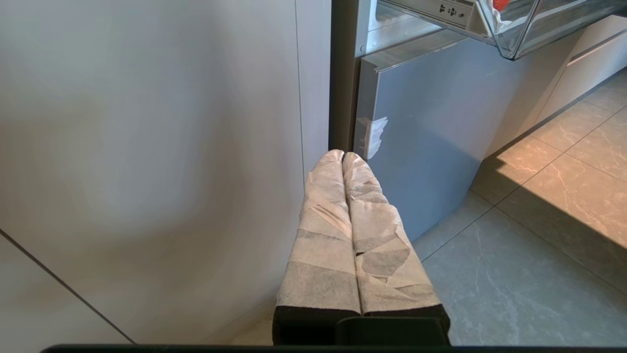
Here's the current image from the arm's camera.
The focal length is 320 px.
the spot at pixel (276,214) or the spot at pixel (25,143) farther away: the spot at pixel (276,214)
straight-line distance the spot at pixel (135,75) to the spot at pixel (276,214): 0.421m
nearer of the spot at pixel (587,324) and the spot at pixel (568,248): the spot at pixel (587,324)
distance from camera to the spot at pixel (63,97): 0.349m
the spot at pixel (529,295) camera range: 1.073m
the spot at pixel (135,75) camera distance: 0.379m
